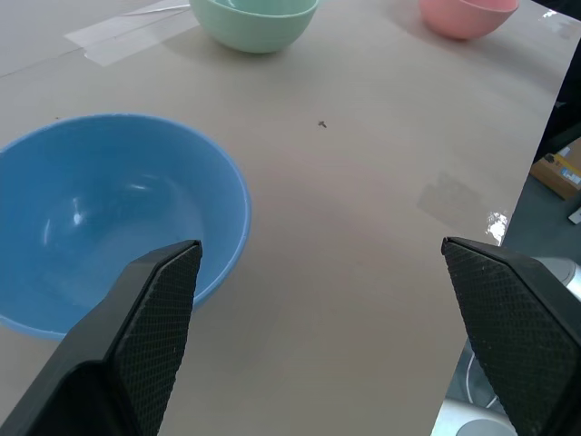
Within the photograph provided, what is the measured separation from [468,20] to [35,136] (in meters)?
0.492

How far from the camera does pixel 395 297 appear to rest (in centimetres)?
22.9

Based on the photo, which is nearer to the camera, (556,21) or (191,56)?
(191,56)

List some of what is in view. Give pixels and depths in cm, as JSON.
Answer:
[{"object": "blue bowl", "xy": [110, 209], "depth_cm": 21.2}, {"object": "green bowl", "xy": [255, 22], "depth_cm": 31.8}, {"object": "pink bowl", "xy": [467, 16], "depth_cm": 44.4}]

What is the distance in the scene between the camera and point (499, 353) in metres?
0.076

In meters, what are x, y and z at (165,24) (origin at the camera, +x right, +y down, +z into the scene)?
(-0.128, -0.199, 0.362)

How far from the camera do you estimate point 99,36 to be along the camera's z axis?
13.18 inches

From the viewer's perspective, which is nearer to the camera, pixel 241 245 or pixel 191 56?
pixel 241 245

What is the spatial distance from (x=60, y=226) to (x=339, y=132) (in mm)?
222

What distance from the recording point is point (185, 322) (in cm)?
8.7

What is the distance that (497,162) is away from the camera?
0.337m

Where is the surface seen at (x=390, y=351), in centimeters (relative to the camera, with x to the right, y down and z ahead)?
(5.8, 7.7, 20.8)

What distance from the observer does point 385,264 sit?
243 millimetres

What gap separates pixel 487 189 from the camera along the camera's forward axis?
31.3 centimetres

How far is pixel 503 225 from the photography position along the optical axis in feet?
0.957

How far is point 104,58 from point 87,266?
219 mm

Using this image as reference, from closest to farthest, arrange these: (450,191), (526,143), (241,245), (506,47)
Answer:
(241,245), (450,191), (526,143), (506,47)

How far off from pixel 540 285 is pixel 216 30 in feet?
1.155
